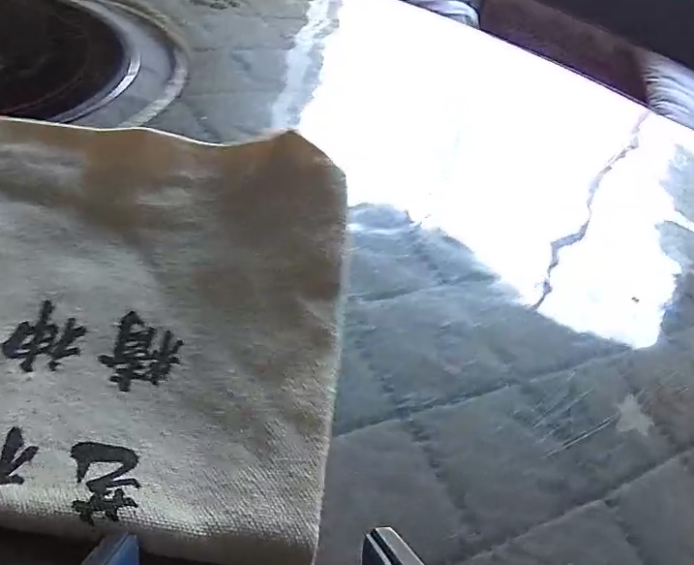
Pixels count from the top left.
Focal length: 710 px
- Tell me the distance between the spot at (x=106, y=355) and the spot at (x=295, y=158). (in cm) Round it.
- 11 centimetres
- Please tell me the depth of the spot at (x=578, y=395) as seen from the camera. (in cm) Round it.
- 27 centimetres
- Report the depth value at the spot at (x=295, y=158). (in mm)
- 271 millimetres
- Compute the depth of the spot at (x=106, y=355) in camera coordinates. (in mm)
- 196 millimetres
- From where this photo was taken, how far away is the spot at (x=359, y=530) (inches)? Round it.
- 8 inches
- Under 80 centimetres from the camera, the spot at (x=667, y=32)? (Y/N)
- N
